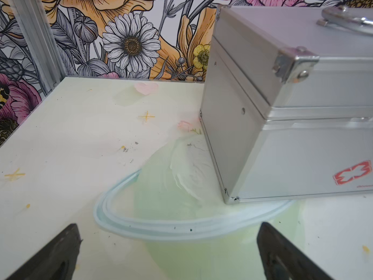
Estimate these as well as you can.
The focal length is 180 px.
Q: For the fingertips to meet the shut silver case at 323,116, what sideways, vertical and forward/back shift is required?
A: Roughly 108 millimeters to the right, 39 millimeters up and 56 millimeters forward.
